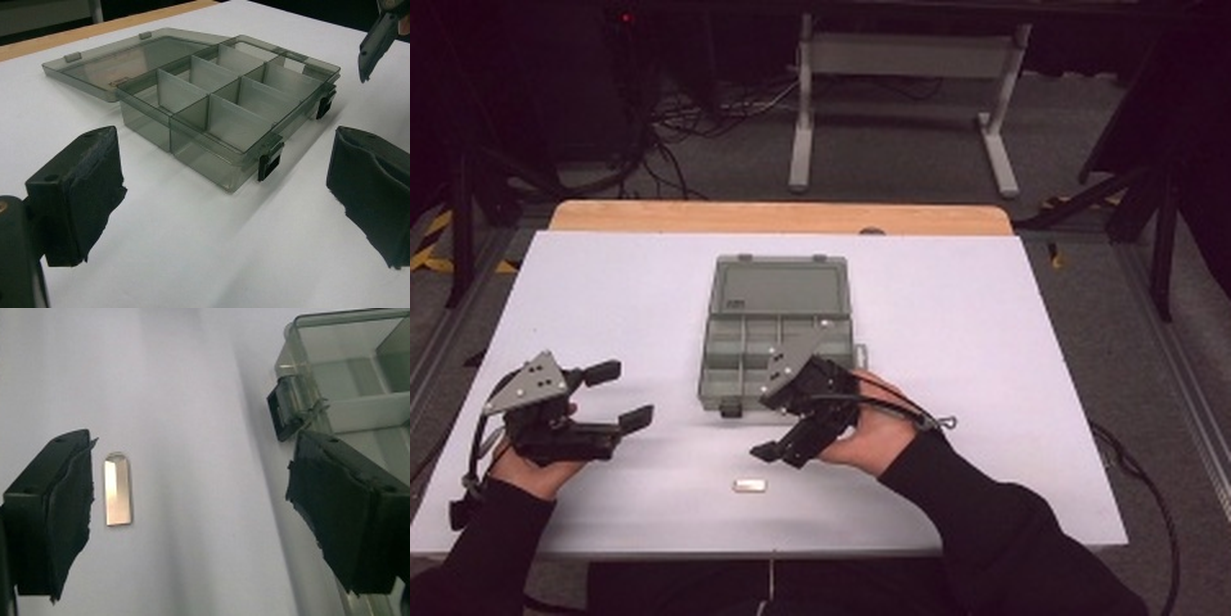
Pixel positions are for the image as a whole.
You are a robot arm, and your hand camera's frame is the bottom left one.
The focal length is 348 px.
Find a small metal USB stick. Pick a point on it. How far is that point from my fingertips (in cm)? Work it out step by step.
Where the fingertips would meet: pixel (191, 450), depth: about 11.2 cm
Small metal USB stick: pixel (117, 489), depth: about 18.0 cm
Ahead = object depth - fingertip depth = 18.0 - 11.2 = 6.8 cm
Right of the fingertips: about -3.3 cm
Down from the fingertips: about 2.4 cm
Total distance = sqrt(ahead^2 + right^2 + down^2) = sqrt(6.8^2 + (-3.3)^2 + 2.4^2) = 7.9 cm
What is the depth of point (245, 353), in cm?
21.4
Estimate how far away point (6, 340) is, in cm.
21.9
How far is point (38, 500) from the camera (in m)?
0.068
